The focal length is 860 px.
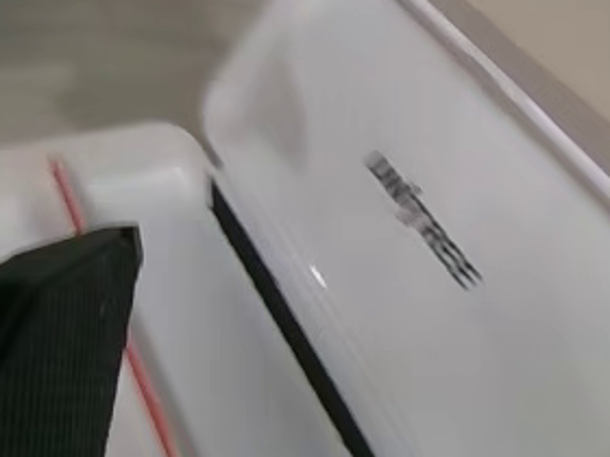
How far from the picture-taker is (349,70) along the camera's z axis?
0.952 ft

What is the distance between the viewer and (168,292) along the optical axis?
11.66 inches

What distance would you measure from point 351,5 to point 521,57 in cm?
18.7

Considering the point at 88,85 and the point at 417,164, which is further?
the point at 88,85

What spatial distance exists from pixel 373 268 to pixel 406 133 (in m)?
0.04

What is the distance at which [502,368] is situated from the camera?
0.768 feet

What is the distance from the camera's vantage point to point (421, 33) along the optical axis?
0.27m

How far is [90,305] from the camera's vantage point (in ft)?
0.29

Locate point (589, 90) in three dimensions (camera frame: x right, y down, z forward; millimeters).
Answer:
(149, -73, 439)

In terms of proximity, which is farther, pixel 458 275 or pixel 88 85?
pixel 88 85

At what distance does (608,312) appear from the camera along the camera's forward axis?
0.21 m

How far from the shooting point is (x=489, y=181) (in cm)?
24.1

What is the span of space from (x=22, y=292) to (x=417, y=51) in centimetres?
21.4

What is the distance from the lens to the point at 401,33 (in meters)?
0.28

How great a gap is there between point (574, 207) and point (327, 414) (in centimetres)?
10.0

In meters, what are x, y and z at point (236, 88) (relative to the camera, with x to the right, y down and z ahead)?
(-0.026, -0.054, 0.327)

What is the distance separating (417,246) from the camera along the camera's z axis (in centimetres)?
26.0

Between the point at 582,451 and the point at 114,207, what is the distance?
188mm

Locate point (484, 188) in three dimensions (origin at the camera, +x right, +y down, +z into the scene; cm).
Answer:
(5.1, -1.2, 24.3)

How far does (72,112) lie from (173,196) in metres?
0.07
